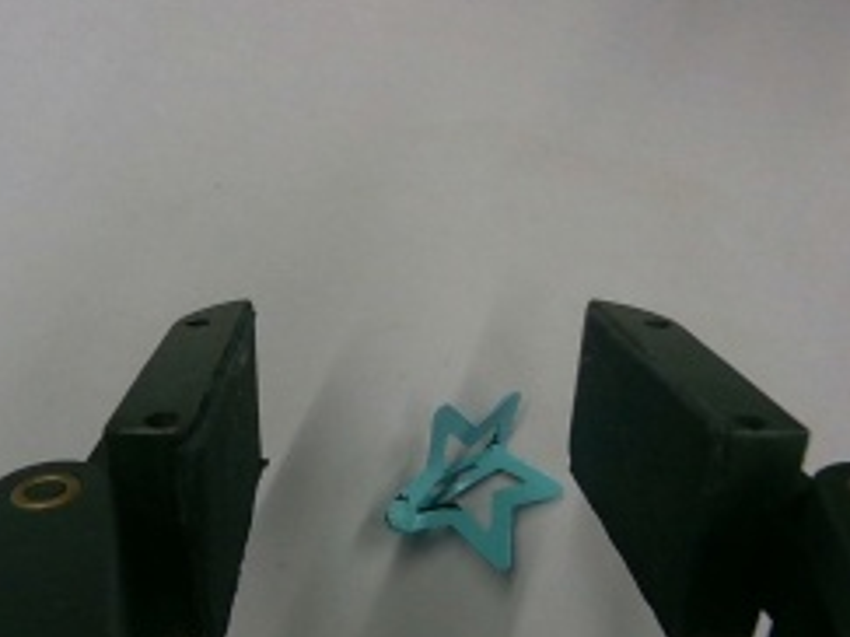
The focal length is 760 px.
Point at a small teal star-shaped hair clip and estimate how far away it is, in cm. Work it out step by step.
Pixel: (421, 509)
Edges: (433, 450), (539, 503)
Size in the image = √((539 − 433)² + (503 − 450)²) = 119 px
True size ≈ 1.8 cm
Distance = focal length × true size / size in the image = 760 × 1.8 / 119 = 11.5 cm
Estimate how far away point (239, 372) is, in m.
0.088
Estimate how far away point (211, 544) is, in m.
0.073
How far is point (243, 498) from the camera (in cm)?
8.8
